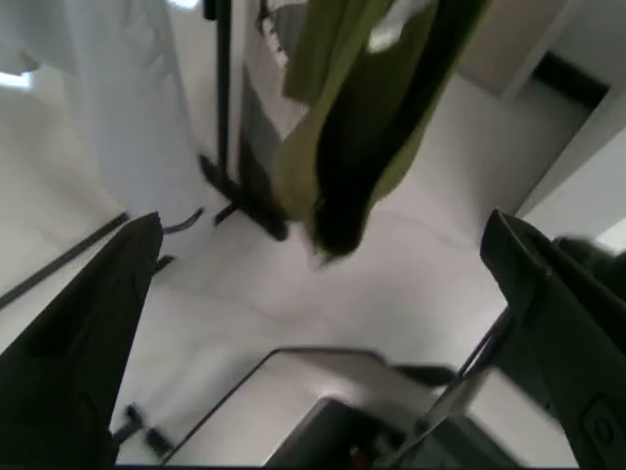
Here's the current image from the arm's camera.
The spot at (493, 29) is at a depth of 1309 mm.
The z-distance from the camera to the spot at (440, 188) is 1162 mm.
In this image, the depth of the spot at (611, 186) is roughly 800 mm.
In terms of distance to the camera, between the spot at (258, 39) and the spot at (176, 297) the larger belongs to the spot at (176, 297).
